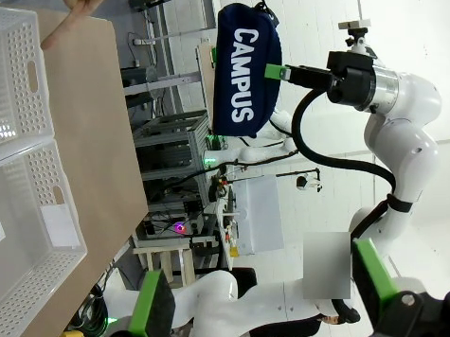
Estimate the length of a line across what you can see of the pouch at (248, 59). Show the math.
Actual size ≈ 20.2 cm
Edge pixels: (244, 136), (251, 7)
Size in the image = sqrt((251 - 244)^2 + (136 - 7)^2) = 129 px
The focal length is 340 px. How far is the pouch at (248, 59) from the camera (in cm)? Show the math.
Depth = focal length * actual size / size in the image = 340 * 20.2 / 129 = 53.2 cm
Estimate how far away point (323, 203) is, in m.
4.510
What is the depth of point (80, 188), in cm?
68.0
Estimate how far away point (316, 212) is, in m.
4.545
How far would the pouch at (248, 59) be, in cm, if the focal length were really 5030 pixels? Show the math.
Depth = focal length * actual size / size in the image = 5030 * 20.2 / 129 = 787.6 cm
